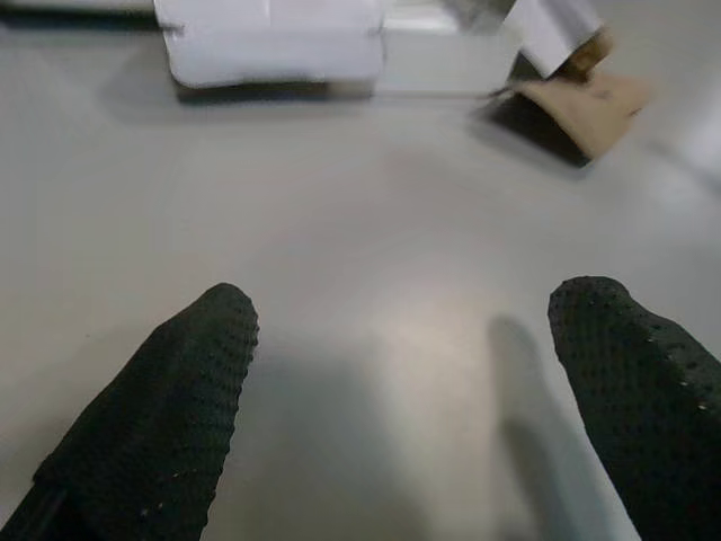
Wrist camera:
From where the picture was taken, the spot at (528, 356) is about 0.121 metres away.
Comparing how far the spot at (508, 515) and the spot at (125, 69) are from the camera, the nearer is the spot at (508, 515).
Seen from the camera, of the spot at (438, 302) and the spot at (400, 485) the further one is the spot at (438, 302).
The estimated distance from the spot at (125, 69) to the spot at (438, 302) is 0.180 metres.
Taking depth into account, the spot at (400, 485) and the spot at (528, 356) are 0.050 metres apart.
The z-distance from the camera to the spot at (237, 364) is 0.087 metres.
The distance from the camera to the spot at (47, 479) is 0.053 metres.
